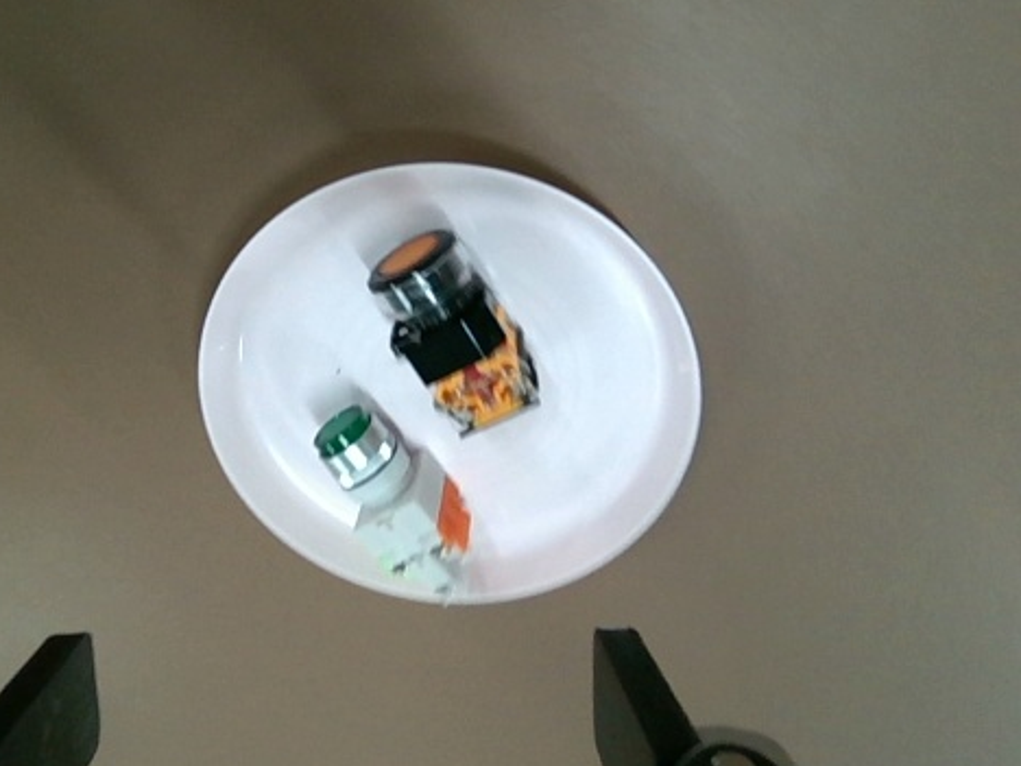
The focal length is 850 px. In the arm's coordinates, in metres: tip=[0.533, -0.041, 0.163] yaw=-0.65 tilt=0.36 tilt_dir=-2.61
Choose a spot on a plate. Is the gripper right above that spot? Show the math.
Plate: at (614, 358)
Going straight down, the gripper lands at: (419, 342)
Offset right in the image ≈ 0.068 m
Offset up in the image ≈ -0.015 m
Image right, in the arm's axes = (cos(yaw), sin(yaw)) = (cos(-0.65), sin(-0.65)) = (0.796, -0.605)
Image up, in the arm's axes = (-sin(yaw), cos(yaw)) = (0.605, 0.796)
Move = offset right × image right + offset up × image up = 0.068 × (0.796, -0.605) + (-0.015) × (0.605, 0.796) = (0.045, -0.053) m
Target = tip + move = (0.533, -0.041) + (0.045, -0.053) = (0.578, -0.094) m
Length of the move = √(0.045² + (-0.053)²) = 0.070 m
Lined up (within 0.02 m)? 0.070 ≥ 0.02, so no
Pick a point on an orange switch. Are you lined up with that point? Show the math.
Orange switch: at (446, 332)
Going straight down, the gripper lands at: (419, 342)
Offset right in the image ≈ 0.008 m
Offset up in the image ≈ 0.004 m
Image right, in the arm's axes = (cos(yaw), sin(yaw)) = (cos(-0.65), sin(-0.65)) = (0.796, -0.605)
Image up, in the arm's axes = (-sin(yaw), cos(yaw)) = (0.605, 0.796)
Move = offset right × image right + offset up × image up = 0.008 × (0.796, -0.605) + 0.004 × (0.605, 0.796) = (0.009, -0.002) m
Target = tip + move = (0.533, -0.041) + (0.009, -0.002) = (0.542, -0.043) m
Length of the move = √(0.009² + (-0.002)²) = 0.009 m
Lined up (within 0.02 m)? 0.009 < 0.02, so yes
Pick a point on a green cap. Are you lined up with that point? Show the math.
Green cap: at (378, 476)
Going straight down, the gripper lands at: (419, 342)
Offset right in the image ≈ -0.016 m
Offset up in the image ≈ -0.059 m
Image right, in the arm's axes = (cos(yaw), sin(yaw)) = (cos(-0.65), sin(-0.65)) = (0.796, -0.605)
Image up, in the arm's axes = (-sin(yaw), cos(yaw)) = (0.605, 0.796)
Move = offset right × image right + offset up × image up = -0.016 × (0.796, -0.605) + (-0.059) × (0.605, 0.796) = (-0.048, -0.037) m
Target = tip + move = (0.533, -0.041) + (-0.048, -0.037) = (0.485, -0.078) m
Length of the move = √((-0.048)² + (-0.037)²) = 0.061 m
Lined up (within 0.02 m)? 0.061 ≥ 0.02, so no
